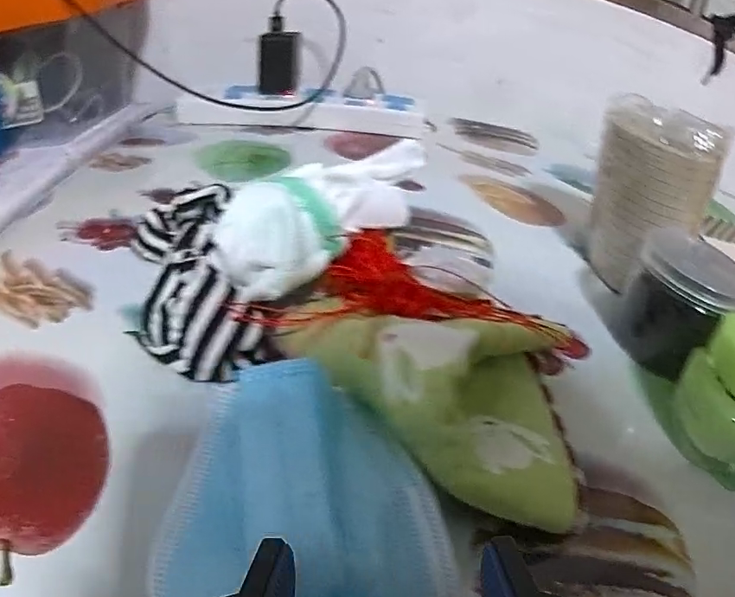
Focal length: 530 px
Query: How far does the blue pleated mask located at (x=300, y=510) lie from the point of view of this shot?
[1] 13.1 centimeters [2] 18.9 centimeters
Result: 1
Query: Is it more than 30 centimeters from the camera to the black-and-white striped cloth located at (x=196, y=293)?
[1] Yes [2] No
Result: 2
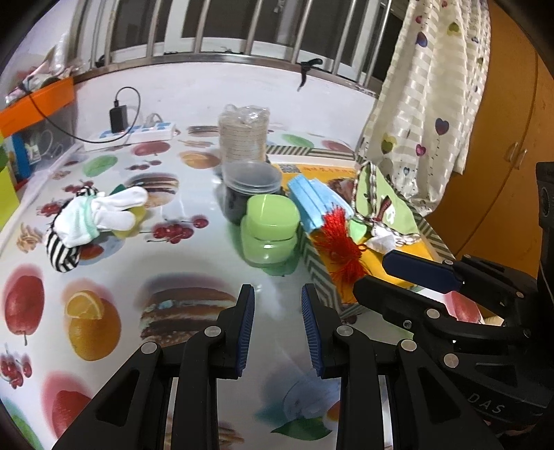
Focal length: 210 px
Query: How far does the green cloth pouch located at (x=388, y=204) lie from the point of view of this shot?
[1] 18.6 centimeters [2] 13.2 centimeters [3] 26.3 centimeters [4] 37.1 centimeters
Result: 3
Query: Is it more than 30 centimeters from the camera to the red tassel located at (x=339, y=249)?
[1] Yes [2] No
Result: 2
